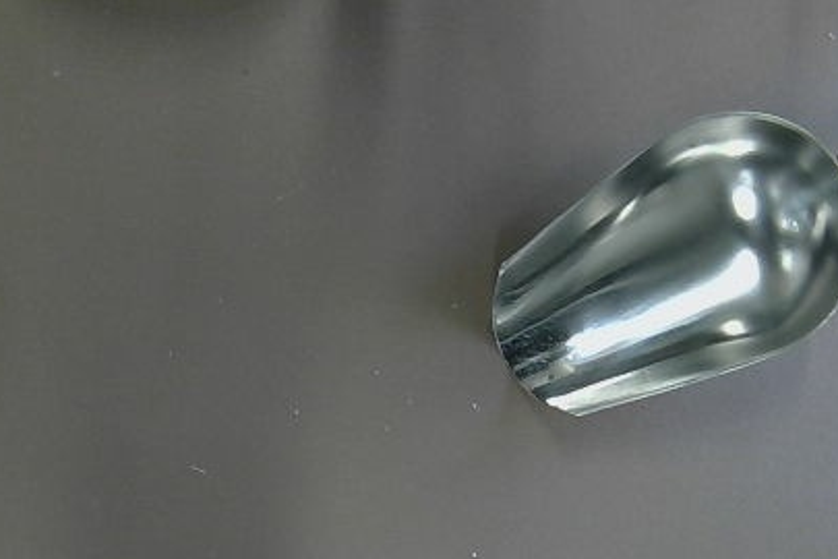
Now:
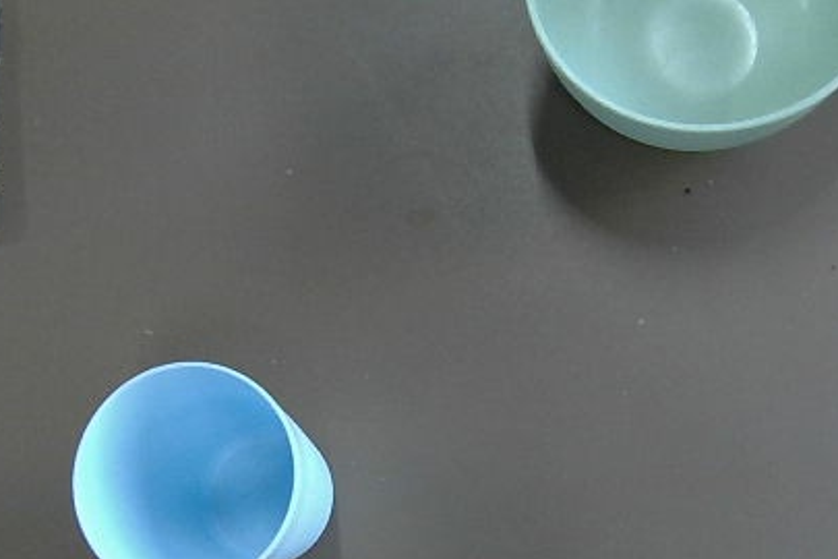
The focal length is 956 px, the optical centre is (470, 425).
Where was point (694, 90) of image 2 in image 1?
out of view
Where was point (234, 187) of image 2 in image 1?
out of view
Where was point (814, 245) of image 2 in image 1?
[235, 46]
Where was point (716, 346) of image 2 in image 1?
[119, 116]
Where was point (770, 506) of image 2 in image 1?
[125, 273]
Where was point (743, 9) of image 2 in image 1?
out of view
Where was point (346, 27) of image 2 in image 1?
out of view
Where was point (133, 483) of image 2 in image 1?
out of view
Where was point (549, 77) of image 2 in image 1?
out of view
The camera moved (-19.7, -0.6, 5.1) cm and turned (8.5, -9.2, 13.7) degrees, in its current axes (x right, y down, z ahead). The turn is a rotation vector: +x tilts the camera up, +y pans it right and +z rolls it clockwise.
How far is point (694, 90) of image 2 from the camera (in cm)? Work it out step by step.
Same point in image 1: out of view, so can't triangulate
Depth by eye ≈ 39.0 cm
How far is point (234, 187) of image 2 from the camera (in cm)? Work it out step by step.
Same point in image 1: out of view, so can't triangulate
Depth by eye ≈ 41.7 cm
